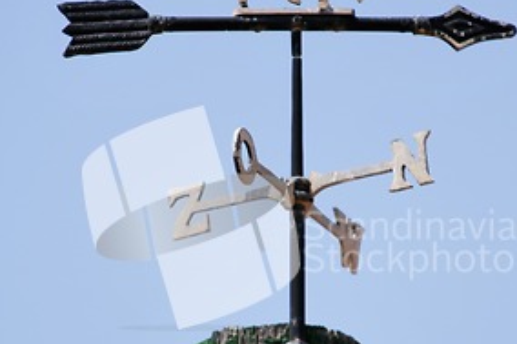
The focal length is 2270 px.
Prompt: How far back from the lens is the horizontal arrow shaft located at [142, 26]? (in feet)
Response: 6.4

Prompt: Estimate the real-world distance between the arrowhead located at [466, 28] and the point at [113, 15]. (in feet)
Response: 1.0

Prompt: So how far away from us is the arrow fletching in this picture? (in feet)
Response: 6.6

